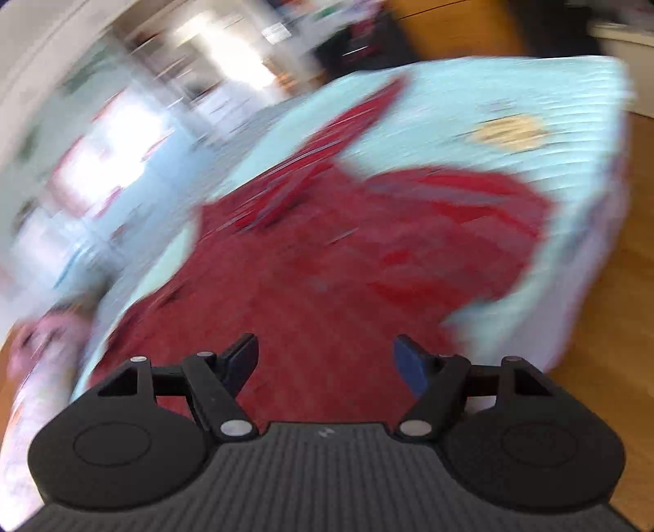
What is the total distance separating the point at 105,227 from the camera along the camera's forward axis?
81.82 inches

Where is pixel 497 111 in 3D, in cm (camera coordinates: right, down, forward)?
(19.8, -18.6, 28.5)

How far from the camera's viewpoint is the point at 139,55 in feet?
5.449

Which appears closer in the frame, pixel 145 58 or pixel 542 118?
pixel 542 118

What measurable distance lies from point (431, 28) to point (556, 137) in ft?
4.171

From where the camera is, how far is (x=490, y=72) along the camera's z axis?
1.105 feet

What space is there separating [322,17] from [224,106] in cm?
122.4

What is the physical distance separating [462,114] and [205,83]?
264.8 cm

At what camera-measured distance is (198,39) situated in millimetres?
2079

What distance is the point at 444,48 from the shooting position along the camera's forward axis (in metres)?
1.055

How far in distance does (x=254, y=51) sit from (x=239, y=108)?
2.554 feet

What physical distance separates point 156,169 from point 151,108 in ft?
1.731

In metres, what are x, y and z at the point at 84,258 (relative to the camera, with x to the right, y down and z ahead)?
(-2.132, -0.105, 2.048)

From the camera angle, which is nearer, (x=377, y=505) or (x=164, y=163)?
(x=377, y=505)

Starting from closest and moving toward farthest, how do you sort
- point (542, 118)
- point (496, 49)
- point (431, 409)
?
point (431, 409) < point (542, 118) < point (496, 49)

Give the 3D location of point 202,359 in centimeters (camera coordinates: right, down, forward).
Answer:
(-4.0, 2.8, 8.9)

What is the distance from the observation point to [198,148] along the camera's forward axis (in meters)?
2.240

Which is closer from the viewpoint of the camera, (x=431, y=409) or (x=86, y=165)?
(x=431, y=409)

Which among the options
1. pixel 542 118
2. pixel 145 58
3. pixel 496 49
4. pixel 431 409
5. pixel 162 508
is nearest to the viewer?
pixel 162 508

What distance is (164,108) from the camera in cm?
196.6

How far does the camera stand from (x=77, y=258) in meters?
2.008

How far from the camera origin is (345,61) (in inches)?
60.72

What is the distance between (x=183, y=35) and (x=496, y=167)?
3.127m
